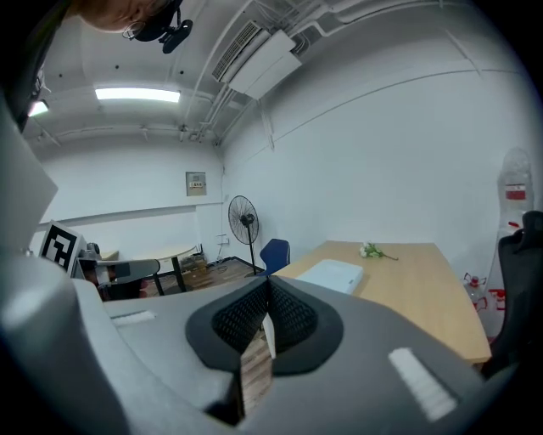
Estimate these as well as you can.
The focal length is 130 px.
In this picture, how far from the camera is the spot at [177, 158]? Give it in metres.
=> about 2.26 m
Checking: how far is the spot at [226, 176] from my camera right now? Give it in metres.
=> about 2.81 m
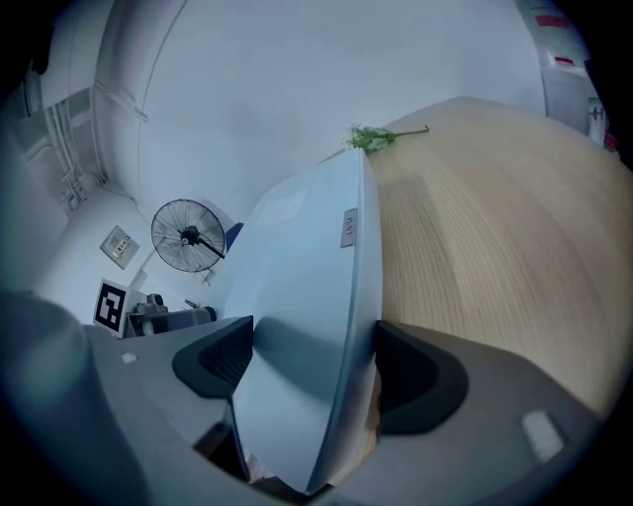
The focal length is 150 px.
In this picture, how far from the camera is the spot at [400, 139]? Give it in metres.
=> about 0.35 m
Checking: how far is the spot at [398, 135] from my camera right now? Give it in metres.
=> about 0.36 m
